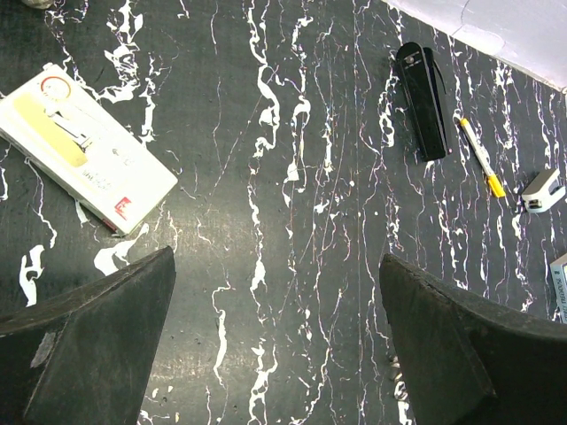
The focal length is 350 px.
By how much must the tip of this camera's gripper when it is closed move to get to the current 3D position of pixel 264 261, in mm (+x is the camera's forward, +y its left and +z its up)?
(182, 10, -26)

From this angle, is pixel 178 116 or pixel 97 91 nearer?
pixel 97 91

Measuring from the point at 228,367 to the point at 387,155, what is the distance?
304 millimetres

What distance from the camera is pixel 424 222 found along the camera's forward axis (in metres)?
0.454

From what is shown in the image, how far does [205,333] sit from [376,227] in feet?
0.745

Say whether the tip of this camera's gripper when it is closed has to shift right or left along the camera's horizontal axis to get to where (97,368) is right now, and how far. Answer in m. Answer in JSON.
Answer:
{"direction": "left", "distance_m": 0.044}

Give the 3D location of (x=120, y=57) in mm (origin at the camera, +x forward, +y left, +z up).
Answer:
(284, 130, 130)

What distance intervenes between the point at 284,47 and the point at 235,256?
0.748ft

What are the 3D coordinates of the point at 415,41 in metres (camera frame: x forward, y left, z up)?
(0.486, -0.196, 0.245)

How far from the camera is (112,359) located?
0.315 feet

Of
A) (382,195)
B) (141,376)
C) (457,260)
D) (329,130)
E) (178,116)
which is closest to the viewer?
(141,376)

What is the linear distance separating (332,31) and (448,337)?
407 mm

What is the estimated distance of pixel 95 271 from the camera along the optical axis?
0.260 m

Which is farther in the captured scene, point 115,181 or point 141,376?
point 115,181

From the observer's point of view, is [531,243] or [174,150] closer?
[174,150]

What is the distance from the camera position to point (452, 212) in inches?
19.16

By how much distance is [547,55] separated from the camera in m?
0.617

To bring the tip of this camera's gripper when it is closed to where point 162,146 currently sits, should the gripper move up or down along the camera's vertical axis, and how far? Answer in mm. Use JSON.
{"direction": "up", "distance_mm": 77}

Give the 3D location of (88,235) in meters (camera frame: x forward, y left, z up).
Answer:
(0.260, 0.142, -0.016)

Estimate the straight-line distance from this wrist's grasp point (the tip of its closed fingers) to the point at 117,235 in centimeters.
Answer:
17.2

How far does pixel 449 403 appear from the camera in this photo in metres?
0.085

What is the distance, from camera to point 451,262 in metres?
0.474

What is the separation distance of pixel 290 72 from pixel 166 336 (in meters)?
0.286

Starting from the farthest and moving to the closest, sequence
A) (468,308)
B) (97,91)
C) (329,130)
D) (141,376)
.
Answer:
(329,130) → (97,91) → (141,376) → (468,308)

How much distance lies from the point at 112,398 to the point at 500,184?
2.048ft

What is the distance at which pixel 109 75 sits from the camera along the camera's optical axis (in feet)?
0.914

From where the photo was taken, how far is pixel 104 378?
0.301 ft
